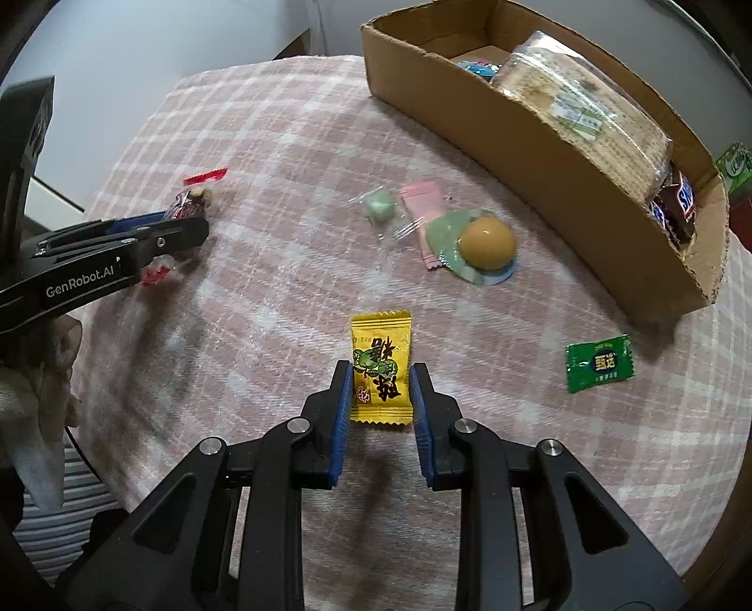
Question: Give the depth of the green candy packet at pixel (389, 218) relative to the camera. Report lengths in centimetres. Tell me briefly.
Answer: About 15.2 cm.

